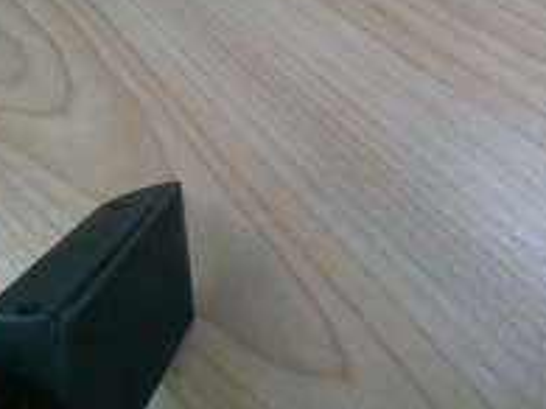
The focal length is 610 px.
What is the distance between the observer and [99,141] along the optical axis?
123 millimetres

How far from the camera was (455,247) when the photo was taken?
101mm

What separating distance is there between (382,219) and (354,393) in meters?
0.029

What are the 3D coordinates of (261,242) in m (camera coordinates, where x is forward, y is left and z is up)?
(0.107, 0.002, -0.006)

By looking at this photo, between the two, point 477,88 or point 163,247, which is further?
point 477,88

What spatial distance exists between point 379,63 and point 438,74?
0.012 metres

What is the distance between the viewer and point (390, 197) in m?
0.108

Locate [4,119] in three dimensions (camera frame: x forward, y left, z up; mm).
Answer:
(129, 52, 17)

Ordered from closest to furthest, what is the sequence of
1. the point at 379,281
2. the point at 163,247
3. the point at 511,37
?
the point at 163,247
the point at 379,281
the point at 511,37

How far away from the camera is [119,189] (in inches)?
4.66

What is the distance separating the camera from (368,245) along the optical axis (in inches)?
4.08

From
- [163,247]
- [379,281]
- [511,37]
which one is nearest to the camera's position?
[163,247]

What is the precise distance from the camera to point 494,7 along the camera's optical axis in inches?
4.96

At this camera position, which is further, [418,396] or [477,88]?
[477,88]

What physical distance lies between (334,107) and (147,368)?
0.063 m

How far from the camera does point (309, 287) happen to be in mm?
102

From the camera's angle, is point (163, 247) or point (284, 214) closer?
point (163, 247)

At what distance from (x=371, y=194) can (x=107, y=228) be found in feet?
0.163

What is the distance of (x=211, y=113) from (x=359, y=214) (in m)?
0.037

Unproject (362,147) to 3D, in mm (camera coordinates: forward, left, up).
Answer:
(114, -17, 11)

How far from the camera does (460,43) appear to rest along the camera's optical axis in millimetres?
123

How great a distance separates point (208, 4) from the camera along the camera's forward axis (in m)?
0.137

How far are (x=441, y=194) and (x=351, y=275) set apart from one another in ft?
0.072
